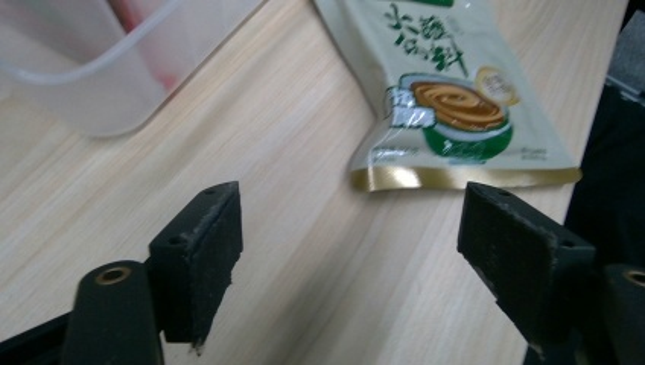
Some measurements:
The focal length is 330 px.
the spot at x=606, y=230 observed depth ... 9 inches
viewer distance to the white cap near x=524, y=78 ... no white cap in view
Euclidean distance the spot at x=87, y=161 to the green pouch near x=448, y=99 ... 7 inches
